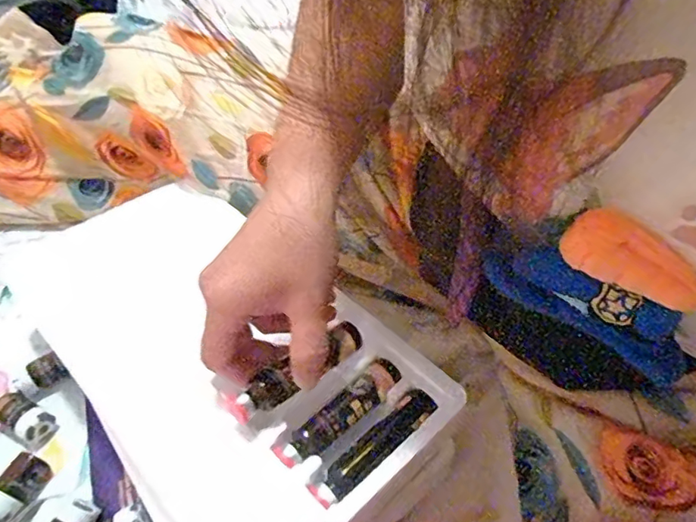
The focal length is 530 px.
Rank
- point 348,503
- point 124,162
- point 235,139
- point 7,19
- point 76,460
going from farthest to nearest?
point 7,19
point 124,162
point 235,139
point 76,460
point 348,503

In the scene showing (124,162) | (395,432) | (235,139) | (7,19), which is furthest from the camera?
(7,19)

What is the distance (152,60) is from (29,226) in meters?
0.197

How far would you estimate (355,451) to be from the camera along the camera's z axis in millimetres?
294

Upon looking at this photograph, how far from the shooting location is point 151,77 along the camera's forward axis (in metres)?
0.438

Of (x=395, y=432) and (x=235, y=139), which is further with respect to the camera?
(x=235, y=139)

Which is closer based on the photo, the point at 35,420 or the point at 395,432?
the point at 395,432

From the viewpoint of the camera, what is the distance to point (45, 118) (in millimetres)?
469

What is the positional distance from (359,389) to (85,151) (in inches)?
12.97

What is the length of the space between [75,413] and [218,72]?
275 millimetres

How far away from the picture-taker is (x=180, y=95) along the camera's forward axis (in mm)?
433

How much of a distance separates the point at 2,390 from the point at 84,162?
0.195 m

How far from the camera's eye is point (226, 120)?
42.8 cm

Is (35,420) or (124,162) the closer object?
(35,420)

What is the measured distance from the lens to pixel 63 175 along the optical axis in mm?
495

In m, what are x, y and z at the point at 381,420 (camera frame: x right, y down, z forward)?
(0.020, 0.092, 0.306)

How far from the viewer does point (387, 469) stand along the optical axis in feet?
0.916

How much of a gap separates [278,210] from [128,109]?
0.237 m

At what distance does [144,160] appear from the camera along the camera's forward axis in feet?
1.515

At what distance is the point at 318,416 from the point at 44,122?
353mm

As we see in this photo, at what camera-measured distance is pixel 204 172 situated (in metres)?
0.443

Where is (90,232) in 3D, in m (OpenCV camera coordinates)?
(-0.200, -0.021, 0.438)

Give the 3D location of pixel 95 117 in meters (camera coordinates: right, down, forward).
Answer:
(-0.206, -0.118, 0.461)
